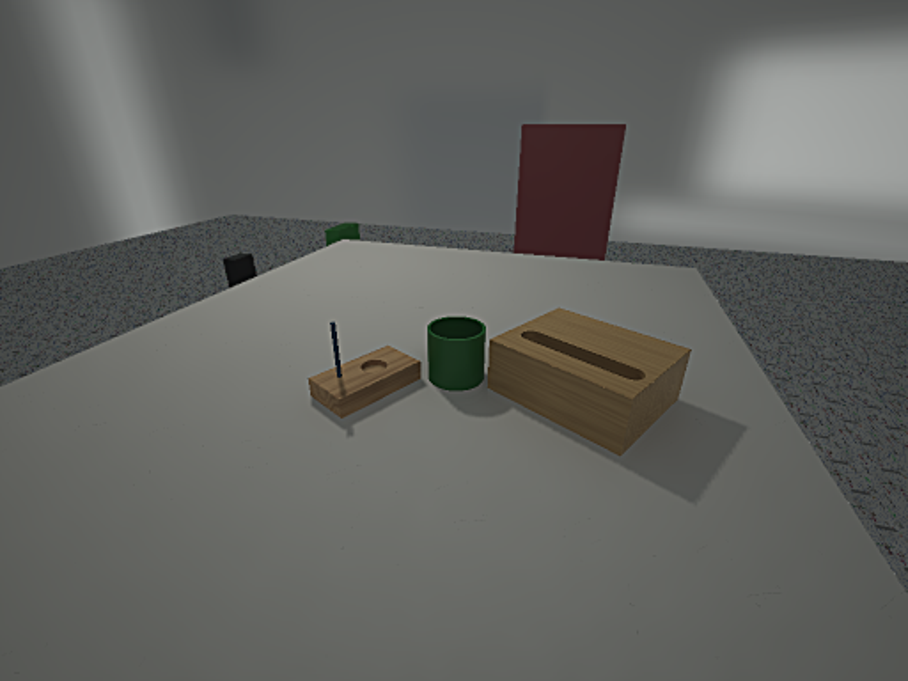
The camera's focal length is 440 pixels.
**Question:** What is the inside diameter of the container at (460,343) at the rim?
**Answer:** about 49 millimetres

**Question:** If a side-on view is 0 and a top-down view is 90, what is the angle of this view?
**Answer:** about 26°

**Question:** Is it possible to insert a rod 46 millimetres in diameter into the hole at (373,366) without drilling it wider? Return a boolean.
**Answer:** false

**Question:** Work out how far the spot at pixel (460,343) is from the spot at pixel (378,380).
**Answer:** about 79 millimetres

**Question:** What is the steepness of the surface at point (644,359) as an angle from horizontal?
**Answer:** about 0°

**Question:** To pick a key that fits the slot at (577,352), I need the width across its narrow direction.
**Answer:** about 20 millimetres

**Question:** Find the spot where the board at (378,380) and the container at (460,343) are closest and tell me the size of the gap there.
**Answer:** about 7 millimetres

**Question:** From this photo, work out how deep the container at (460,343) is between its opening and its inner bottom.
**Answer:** about 45 millimetres

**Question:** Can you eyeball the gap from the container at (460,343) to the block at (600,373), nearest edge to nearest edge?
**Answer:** about 9 millimetres

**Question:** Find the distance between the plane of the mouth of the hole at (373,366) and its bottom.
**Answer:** about 6 millimetres

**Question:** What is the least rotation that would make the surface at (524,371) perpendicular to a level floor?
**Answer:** about 0°

